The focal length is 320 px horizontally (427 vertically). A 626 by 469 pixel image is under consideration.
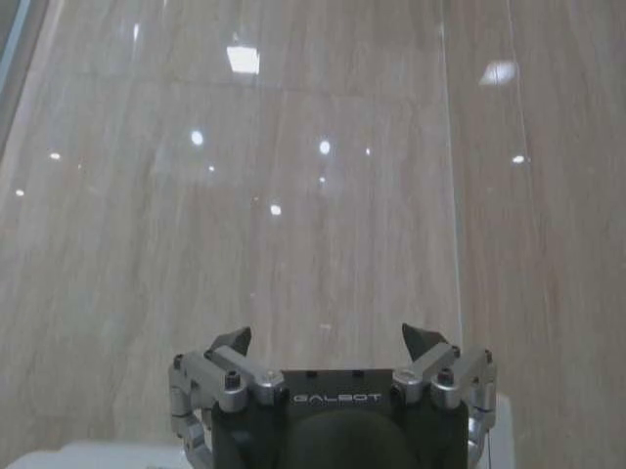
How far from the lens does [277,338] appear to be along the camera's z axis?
693mm

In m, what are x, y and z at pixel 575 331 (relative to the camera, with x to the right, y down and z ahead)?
(0.314, 0.084, 0.376)

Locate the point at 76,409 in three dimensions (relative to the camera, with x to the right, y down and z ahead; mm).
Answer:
(-497, 267, 648)

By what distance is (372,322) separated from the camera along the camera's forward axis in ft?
2.284

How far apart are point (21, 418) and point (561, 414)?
96.4 cm

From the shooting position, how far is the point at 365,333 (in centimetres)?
69.3

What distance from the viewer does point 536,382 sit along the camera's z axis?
43.5 centimetres

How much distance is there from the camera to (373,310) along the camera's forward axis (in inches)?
27.55

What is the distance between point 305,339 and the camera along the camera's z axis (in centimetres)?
69.5

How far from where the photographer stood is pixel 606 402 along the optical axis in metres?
0.331

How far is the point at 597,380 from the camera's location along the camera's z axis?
343 mm

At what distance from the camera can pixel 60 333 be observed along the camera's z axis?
27.21 inches

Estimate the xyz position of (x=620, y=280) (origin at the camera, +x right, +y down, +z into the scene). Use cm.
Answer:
(31.5, 3.2, 32.2)
